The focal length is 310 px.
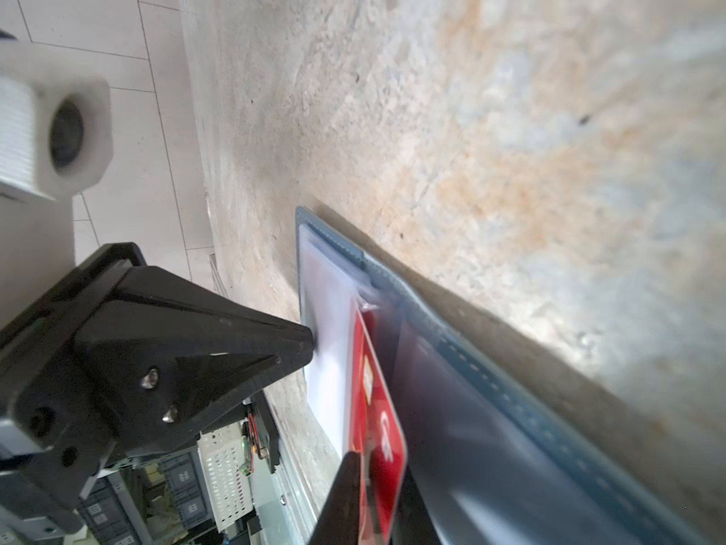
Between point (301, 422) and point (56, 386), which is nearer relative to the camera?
point (56, 386)

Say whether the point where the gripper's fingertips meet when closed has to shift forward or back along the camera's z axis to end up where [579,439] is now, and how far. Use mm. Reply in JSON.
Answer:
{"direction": "back", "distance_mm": 35}

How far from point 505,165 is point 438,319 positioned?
3.9 centimetres

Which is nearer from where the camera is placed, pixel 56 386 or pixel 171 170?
pixel 56 386

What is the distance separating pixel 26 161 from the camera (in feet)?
0.258

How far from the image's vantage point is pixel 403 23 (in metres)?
0.082

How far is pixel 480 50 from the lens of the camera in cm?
6.5

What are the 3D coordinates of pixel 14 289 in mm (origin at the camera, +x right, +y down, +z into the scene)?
(-116, 5, 103)

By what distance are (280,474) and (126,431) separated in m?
0.250

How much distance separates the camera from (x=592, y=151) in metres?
0.050

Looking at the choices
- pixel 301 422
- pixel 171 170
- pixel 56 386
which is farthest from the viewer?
pixel 171 170

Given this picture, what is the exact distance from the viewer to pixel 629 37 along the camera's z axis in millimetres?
45

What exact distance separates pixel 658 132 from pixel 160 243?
0.655m

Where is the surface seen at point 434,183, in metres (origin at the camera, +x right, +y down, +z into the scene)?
(0.018, -0.021, 0.080)

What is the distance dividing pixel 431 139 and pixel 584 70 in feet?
0.112

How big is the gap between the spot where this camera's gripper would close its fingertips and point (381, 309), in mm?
46

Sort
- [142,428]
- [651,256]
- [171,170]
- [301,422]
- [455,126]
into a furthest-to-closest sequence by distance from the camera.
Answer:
[171,170], [301,422], [142,428], [455,126], [651,256]

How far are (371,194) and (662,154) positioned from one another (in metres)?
0.074

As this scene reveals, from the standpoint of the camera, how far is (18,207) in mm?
96

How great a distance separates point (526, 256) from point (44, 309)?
15.7 centimetres

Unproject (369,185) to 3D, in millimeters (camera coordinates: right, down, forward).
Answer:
(2, -27, 105)

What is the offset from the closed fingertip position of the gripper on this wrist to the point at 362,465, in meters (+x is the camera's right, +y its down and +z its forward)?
(0.000, -0.004, -0.004)

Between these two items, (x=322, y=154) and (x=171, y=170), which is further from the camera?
(x=171, y=170)

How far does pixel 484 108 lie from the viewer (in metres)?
0.065

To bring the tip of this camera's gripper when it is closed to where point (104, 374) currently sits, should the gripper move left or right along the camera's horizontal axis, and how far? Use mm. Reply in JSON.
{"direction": "left", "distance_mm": 90}

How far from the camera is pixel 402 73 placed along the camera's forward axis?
0.278ft

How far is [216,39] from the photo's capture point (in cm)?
26.1
